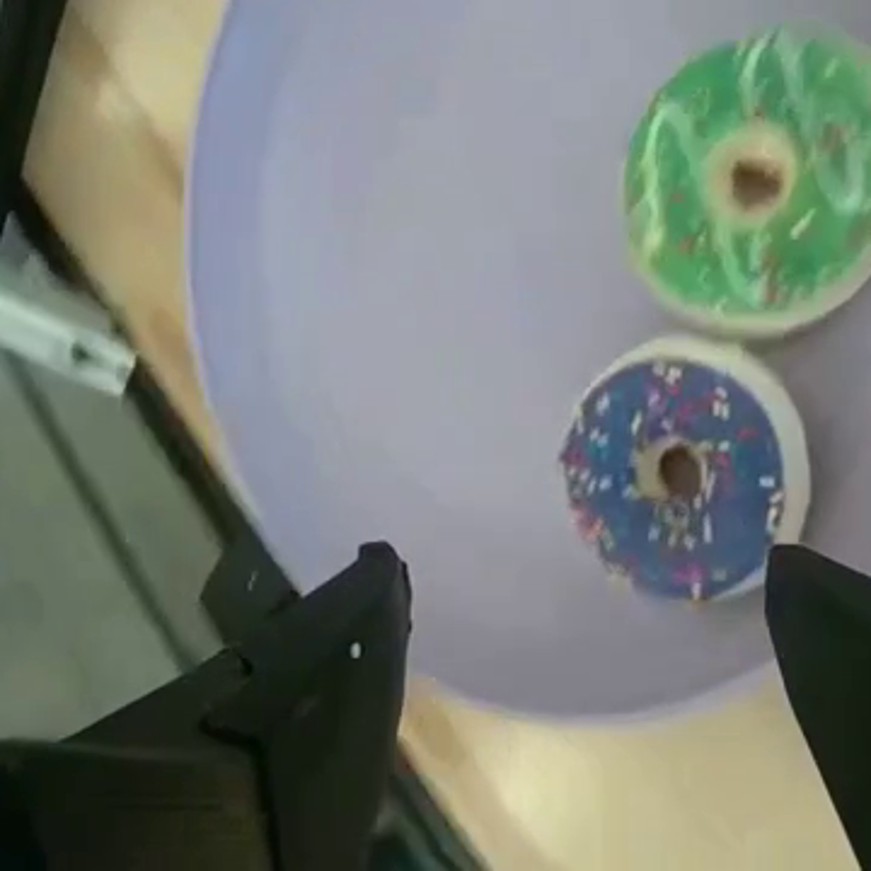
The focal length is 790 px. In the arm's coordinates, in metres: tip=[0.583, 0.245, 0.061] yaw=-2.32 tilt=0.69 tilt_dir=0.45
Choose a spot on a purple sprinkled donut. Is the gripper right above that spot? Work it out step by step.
Purple sprinkled donut: pixel (673, 475)
Where the gripper would land: (715, 518)
Error right in the picture ≈ -0.008 m
Error up in the picture ≈ 0.007 m
Picture right, in the arm's axes = (cos(yaw), sin(yaw)) = (cos(-2.32), sin(-2.32)) = (-0.681, -0.732)
Picture up, in the arm's axes = (-sin(yaw), cos(yaw)) = (0.732, -0.681)
Move = error right × picture right + error up × picture up = -0.008 × (-0.681, -0.732) + 0.007 × (0.732, -0.681) = (0.011, 0.001) m
New position = tip + move = (0.583, 0.245) + (0.011, 0.001) = (0.594, 0.246) m
Length of the move = √(0.011² + 0.001²) = 0.011 m
Lined up (within 0.02 m)? 0.011 < 0.02, so yes
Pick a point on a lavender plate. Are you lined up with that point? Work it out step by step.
Lavender plate: pixel (393, 414)
Where the gripper would land: (715, 518)
Error right in the picture ≈ -0.087 m
Error up in the picture ≈ 0.014 m
Picture right, in the arm's axes = (cos(yaw), sin(yaw)) = (cos(-2.32), sin(-2.32)) = (-0.681, -0.732)
Picture up, in the arm's axes = (-sin(yaw), cos(yaw)) = (0.732, -0.681)
Move = error right × picture right + error up × picture up = -0.087 × (-0.681, -0.732) + 0.014 × (0.732, -0.681) = (0.069, 0.054) m
New position = tip + move = (0.583, 0.245) + (0.069, 0.054) = (0.652, 0.299) m
Length of the move = √(0.069² + 0.054²) = 0.088 m
Lined up (within 0.02 m)? 0.088 ≥ 0.02, so no
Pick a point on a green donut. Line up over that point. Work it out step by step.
Green donut: pixel (768, 177)
Where the gripper would land: (715, 518)
Error right in the picture ≈ 0.007 m
Error up in the picture ≈ 0.060 m
Picture right, in the arm's axes = (cos(yaw), sin(yaw)) = (cos(-2.32), sin(-2.32)) = (-0.681, -0.732)
Picture up, in the arm's axes = (-sin(yaw), cos(yaw)) = (0.732, -0.681)
Move = error right × picture right + error up × picture up = 0.007 × (-0.681, -0.732) + 0.060 × (0.732, -0.681) = (0.039, -0.046) m
New position = tip + move = (0.583, 0.245) + (0.039, -0.046) = (0.622, 0.199) m
Length of the move = √(0.039² + (-0.046)²) = 0.060 m
Already lined up (within 0.02 m)? 0.060 ≥ 0.02, so no
